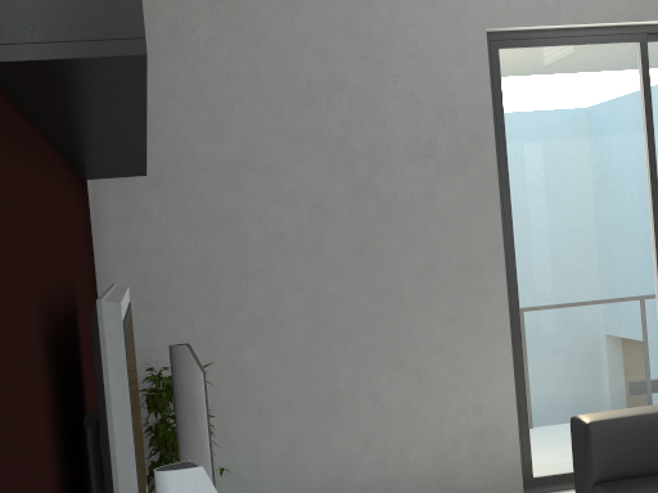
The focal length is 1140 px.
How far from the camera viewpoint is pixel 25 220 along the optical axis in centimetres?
272

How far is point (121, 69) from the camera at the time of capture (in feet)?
7.66

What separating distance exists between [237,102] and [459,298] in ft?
5.39

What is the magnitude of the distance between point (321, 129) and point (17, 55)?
4.18m

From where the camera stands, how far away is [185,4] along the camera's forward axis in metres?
6.16

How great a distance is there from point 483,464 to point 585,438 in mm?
1345

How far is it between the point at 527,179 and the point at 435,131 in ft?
2.10

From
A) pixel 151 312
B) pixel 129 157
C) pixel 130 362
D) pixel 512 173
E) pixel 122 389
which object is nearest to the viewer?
pixel 122 389

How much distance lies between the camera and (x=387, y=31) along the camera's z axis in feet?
20.8

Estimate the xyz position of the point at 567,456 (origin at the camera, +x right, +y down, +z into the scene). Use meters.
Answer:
(1.40, 1.23, 6.60)

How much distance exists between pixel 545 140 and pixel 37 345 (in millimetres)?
4387

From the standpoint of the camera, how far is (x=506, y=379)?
253 inches

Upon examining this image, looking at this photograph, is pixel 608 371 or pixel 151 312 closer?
pixel 151 312

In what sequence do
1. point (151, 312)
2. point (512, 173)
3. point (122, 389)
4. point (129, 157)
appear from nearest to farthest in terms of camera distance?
point (122, 389) < point (129, 157) < point (151, 312) < point (512, 173)

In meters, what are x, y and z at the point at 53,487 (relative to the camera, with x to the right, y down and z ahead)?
(-0.67, 0.59, 2.81)

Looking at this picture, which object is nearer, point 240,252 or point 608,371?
point 240,252

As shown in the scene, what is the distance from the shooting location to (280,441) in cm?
624

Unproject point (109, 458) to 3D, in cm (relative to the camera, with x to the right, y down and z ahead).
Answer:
(-56, 55, 298)

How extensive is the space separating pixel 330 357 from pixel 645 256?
199cm

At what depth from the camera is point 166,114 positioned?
20.2 feet

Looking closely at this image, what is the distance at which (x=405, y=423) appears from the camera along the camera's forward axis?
6.35 m

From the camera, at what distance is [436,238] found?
6377 mm

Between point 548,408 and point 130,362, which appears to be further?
point 548,408
